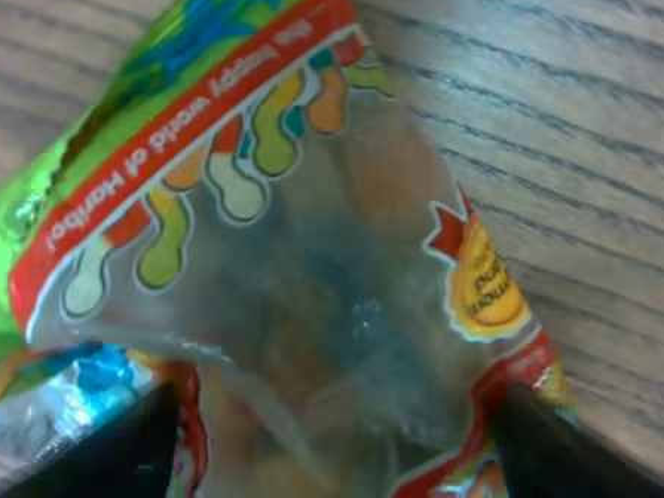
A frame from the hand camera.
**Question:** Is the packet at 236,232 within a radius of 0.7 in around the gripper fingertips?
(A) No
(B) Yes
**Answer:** (A) No

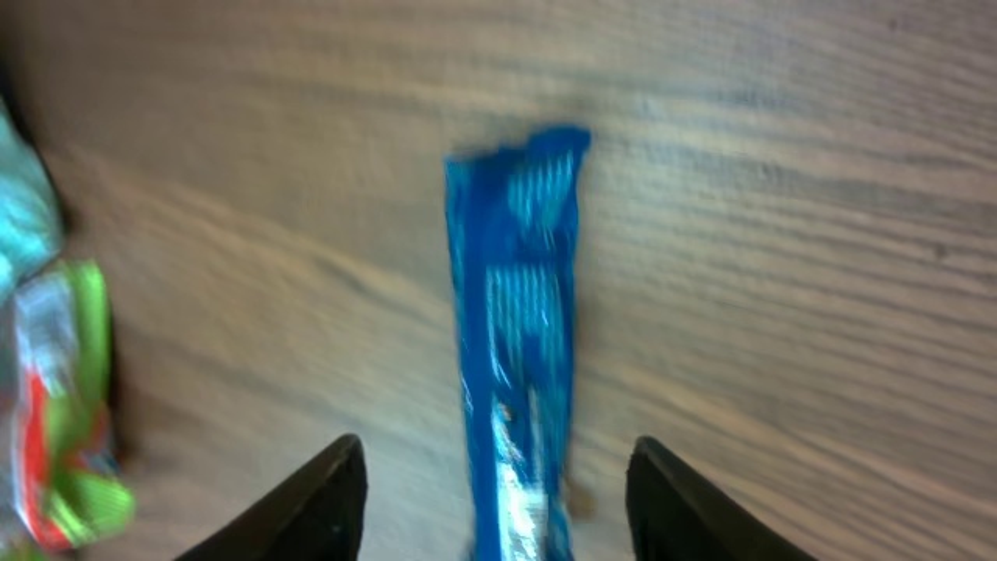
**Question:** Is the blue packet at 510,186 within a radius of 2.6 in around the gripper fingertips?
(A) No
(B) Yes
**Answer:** (A) No

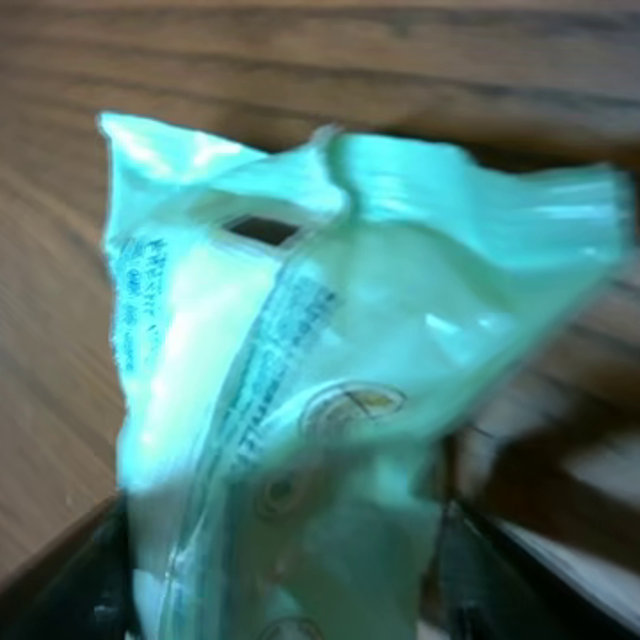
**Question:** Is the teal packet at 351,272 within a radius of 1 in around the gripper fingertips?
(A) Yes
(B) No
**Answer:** (B) No

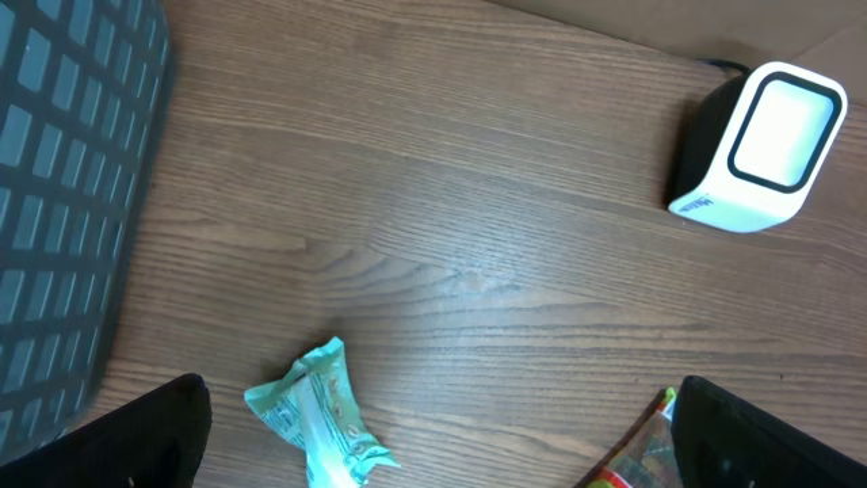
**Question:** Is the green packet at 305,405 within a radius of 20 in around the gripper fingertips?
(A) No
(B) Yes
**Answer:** (B) Yes

